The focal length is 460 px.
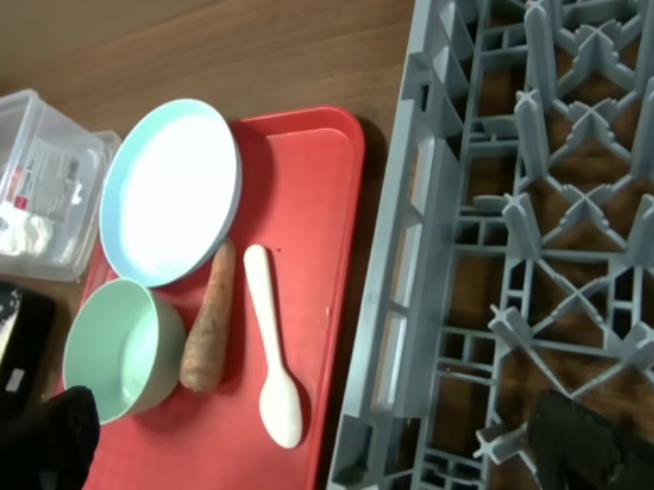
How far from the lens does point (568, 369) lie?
247 millimetres

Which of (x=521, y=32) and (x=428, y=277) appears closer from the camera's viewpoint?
(x=428, y=277)

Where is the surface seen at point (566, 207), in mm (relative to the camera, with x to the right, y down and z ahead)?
(141, -22, 269)

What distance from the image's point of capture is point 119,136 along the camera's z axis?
1.789 feet

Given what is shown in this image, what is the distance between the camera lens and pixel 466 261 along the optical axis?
29.2 cm

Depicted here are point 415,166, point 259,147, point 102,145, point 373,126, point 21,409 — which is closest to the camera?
point 415,166

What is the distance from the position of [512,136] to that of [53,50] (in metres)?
0.717

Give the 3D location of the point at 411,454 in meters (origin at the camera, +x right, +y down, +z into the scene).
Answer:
(0.048, 0.119, 0.257)

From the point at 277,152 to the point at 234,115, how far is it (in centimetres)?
8.5

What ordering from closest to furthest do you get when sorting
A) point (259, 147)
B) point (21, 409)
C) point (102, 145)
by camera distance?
point (259, 147), point (21, 409), point (102, 145)

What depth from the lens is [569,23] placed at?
0.990 feet

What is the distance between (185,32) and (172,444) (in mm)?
464

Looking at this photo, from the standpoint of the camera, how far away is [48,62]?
718 mm

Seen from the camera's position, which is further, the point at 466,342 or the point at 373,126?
the point at 373,126

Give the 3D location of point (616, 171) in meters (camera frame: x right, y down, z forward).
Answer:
(0.166, -0.043, 0.264)

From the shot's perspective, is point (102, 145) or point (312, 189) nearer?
point (312, 189)

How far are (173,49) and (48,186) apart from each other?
0.223 meters

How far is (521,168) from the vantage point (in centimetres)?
28.3

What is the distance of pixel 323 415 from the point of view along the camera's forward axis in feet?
0.982

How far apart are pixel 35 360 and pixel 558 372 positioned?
1.651 ft

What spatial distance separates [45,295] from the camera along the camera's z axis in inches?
20.37

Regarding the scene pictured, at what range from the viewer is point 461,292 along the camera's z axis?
0.288 metres

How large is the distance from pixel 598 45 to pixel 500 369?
0.655 ft
